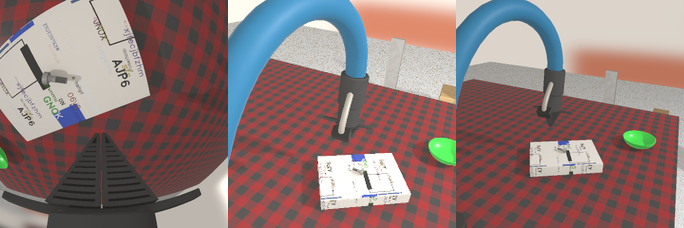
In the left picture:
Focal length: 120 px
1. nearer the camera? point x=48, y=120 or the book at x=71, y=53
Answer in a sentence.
The book at x=71, y=53 sits closer.
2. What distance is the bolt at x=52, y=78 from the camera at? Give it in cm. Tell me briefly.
About 11.9 cm from the camera.
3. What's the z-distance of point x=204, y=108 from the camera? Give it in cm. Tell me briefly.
Maybe 24.7 cm.
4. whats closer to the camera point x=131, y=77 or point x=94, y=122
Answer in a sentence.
Point x=131, y=77 is nearer.
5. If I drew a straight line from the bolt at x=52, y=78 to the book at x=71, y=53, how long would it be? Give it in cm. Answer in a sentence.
I get 3.7 cm.
